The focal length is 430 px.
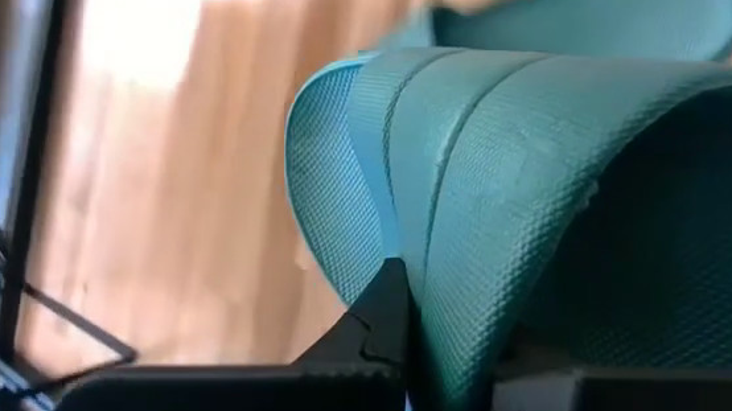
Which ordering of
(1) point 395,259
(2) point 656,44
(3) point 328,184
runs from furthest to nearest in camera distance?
(2) point 656,44 → (3) point 328,184 → (1) point 395,259

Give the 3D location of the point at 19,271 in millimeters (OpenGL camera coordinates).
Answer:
(-412, -78, -519)

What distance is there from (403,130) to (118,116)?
0.441 metres

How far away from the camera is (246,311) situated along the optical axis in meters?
0.370

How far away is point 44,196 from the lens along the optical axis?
505mm

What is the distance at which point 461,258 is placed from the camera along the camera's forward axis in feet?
0.247

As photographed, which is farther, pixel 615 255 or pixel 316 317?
pixel 316 317

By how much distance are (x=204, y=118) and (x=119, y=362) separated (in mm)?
263

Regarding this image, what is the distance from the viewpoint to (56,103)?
0.498m

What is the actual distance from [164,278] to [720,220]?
0.426 metres

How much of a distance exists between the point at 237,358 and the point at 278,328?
0.054 m

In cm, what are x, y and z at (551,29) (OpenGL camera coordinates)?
(10.0, 9.5, -22.6)

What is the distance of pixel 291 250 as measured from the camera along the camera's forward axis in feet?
1.151

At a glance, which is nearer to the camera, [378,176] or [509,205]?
[509,205]

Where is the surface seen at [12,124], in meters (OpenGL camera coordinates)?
(-0.430, 0.098, -0.532)

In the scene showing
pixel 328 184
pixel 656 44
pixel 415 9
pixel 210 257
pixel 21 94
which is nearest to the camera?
pixel 328 184

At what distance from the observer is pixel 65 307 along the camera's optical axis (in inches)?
18.99

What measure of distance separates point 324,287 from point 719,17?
286 millimetres

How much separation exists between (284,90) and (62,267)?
1.126ft

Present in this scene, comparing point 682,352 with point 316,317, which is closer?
point 682,352

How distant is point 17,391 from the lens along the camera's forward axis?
0.496 m

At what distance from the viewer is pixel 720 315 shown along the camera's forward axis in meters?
0.103

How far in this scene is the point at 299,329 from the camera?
13.62 inches
